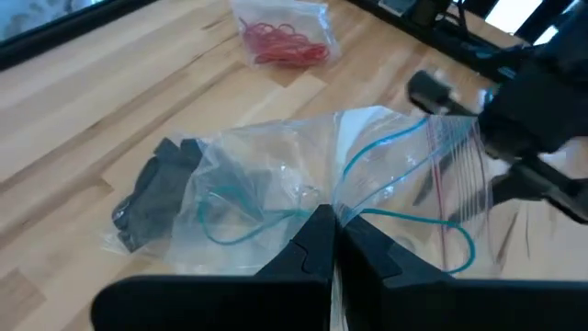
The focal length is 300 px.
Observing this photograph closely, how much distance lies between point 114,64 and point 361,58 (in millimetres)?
370

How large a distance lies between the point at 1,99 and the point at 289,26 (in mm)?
381

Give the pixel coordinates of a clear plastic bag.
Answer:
[367, 175]

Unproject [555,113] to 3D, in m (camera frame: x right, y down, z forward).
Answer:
(0.177, -0.037, 0.201)

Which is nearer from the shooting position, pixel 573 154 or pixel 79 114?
pixel 79 114

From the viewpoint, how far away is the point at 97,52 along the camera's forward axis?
40.9 centimetres

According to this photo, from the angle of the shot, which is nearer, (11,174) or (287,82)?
(11,174)

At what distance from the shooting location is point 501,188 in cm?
23.7

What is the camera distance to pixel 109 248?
0.284m

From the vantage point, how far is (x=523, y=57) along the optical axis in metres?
0.470

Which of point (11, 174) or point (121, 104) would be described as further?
point (121, 104)

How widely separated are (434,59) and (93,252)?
1.871ft

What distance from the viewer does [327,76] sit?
1.500ft

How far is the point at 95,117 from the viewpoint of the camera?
14.02 inches

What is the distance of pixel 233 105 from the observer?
1.310ft

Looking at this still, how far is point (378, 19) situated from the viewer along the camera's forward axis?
0.559 metres

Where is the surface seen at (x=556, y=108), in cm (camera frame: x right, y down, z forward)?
(17.7, -4.0, 20.1)

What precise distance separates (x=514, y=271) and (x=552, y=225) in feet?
0.331
